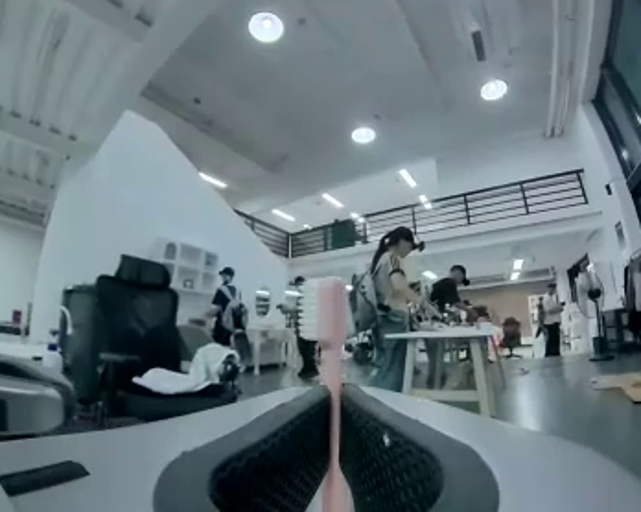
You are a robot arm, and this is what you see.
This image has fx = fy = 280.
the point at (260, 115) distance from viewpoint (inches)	233.0
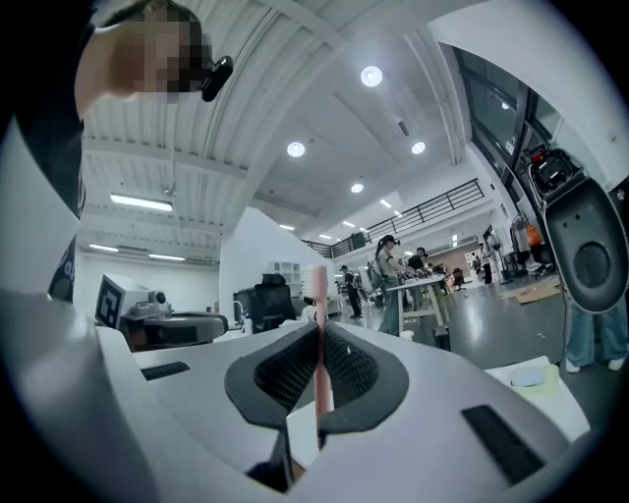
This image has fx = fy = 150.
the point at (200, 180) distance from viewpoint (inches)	70.0
